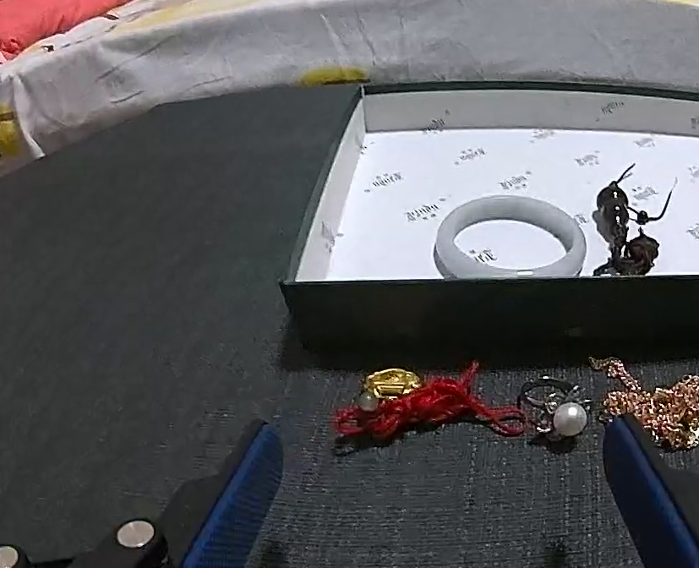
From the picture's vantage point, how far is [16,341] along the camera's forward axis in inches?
9.52

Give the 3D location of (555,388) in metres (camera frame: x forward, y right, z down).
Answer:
(0.172, 0.073, 0.038)

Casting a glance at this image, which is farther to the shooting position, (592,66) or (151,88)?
(151,88)

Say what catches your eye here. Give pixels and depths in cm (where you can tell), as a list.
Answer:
- pale bangle [510,237]
- red cord charm [421,406]
- bed [437,13]: 50.0 cm
- gold chain [665,402]
- pearl ring [555,416]
- green tray [606,308]: 16.7 cm

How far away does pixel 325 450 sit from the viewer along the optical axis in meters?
0.170

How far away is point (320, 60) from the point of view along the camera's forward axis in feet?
1.791

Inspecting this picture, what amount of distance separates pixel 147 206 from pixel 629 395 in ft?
1.019

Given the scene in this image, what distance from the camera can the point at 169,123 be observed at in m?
0.490

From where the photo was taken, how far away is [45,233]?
333mm

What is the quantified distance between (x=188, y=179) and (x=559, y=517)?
0.322 metres

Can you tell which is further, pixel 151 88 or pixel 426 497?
pixel 151 88

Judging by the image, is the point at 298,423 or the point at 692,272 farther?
the point at 692,272

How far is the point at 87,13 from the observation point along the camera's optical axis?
1034 millimetres

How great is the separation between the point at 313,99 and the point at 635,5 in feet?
1.183

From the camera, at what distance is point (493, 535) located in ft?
0.445

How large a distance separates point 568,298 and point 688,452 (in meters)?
0.070

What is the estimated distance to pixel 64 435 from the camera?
0.188 m

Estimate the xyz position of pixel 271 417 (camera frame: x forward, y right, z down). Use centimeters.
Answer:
(18.4, -2.9, 4.8)
